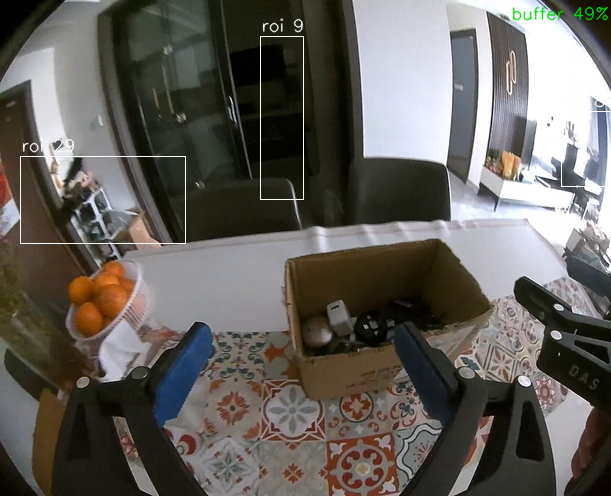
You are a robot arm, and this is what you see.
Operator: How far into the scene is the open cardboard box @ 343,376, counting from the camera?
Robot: 23 centimeters
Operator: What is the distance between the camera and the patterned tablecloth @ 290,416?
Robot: 29 centimeters
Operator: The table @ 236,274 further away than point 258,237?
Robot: No
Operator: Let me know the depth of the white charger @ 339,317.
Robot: 34 centimeters
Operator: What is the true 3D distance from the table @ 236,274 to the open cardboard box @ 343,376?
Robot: 36 centimeters
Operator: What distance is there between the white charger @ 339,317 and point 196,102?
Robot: 147 centimeters
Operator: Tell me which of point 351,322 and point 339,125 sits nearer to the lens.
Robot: Point 351,322
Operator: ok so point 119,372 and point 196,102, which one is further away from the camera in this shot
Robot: Point 196,102
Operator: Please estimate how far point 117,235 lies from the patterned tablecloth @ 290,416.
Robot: 173 centimeters
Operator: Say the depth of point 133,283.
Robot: 46 centimeters
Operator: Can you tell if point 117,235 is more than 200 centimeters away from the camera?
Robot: No
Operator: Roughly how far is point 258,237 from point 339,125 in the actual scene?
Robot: 114 centimeters
